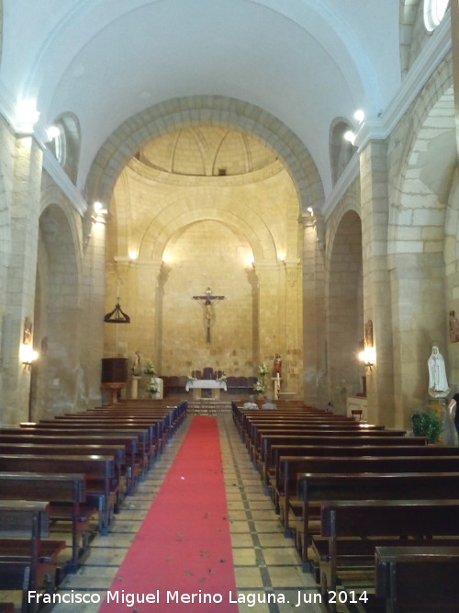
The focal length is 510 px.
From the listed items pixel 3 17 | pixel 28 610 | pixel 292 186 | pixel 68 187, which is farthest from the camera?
pixel 292 186

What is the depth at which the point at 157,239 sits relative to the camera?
23.5 meters

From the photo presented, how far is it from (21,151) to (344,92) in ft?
24.6

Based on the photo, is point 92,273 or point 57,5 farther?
point 92,273

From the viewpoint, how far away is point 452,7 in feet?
14.1

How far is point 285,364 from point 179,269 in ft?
23.5

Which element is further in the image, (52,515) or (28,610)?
(52,515)

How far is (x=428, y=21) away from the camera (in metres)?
8.88

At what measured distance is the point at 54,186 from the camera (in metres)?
12.6

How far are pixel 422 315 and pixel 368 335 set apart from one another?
1.28m

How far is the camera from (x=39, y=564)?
10.1ft

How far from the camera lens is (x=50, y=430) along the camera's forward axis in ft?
22.2

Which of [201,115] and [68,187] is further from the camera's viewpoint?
[201,115]

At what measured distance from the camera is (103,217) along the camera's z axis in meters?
15.9

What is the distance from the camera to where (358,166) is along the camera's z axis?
1197 centimetres

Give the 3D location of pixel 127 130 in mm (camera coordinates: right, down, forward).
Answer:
(-3243, -5585, 16031)

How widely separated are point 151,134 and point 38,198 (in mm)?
6850

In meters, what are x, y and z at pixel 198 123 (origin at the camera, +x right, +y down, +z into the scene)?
(-1.03, -6.13, 16.97)

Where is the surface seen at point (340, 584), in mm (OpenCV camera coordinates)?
(784, 1972, 3588)

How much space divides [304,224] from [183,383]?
1061cm

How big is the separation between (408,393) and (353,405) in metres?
4.19

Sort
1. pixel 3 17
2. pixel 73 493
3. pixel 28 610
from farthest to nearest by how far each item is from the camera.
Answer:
pixel 3 17, pixel 73 493, pixel 28 610

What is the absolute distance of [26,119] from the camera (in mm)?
10180
